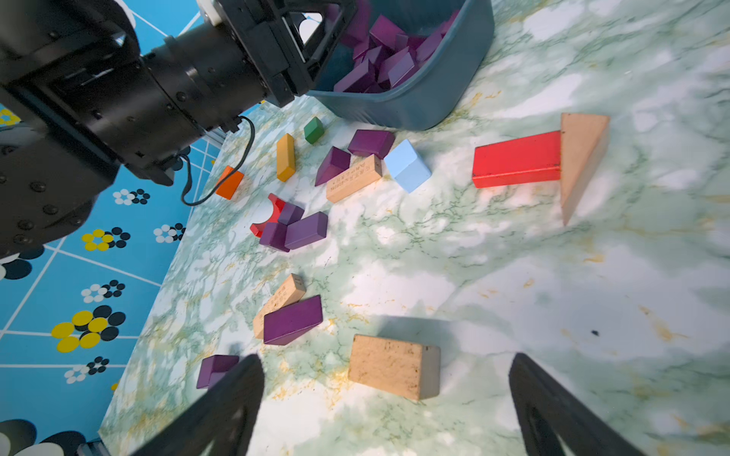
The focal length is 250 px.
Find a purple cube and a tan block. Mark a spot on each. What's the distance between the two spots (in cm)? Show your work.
Purple cube: at (295, 319), depth ~ 26.1 cm
Tan block: at (396, 366), depth ~ 16.4 cm
Offset in the image plane ~ 9.8 cm
Depth offset = 26.1 - 16.4 = 9.7 cm
Distance = sqrt(offset in the image plane**2 + depth offset**2) = sqrt(9.8**2 + 9.7**2) = 13.8 cm
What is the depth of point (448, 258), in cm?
20.5
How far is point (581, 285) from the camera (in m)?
0.152
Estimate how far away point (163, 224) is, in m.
0.645
